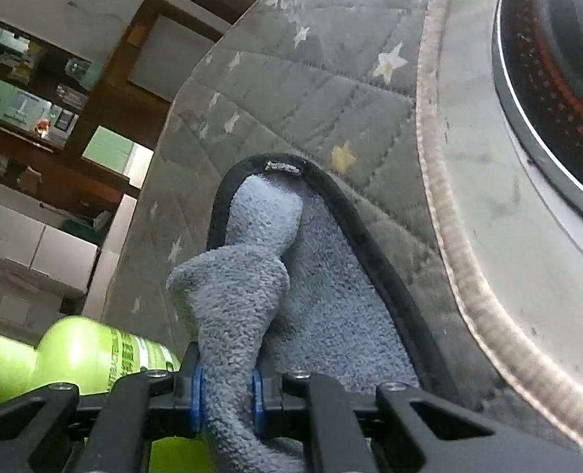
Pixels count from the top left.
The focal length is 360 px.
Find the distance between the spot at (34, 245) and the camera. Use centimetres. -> 165.8
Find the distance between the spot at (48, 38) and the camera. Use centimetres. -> 133.1
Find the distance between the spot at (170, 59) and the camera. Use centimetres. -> 154.4
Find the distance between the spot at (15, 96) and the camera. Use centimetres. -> 154.4
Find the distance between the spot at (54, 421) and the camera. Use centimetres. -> 6.5
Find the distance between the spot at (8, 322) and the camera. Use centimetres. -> 165.9
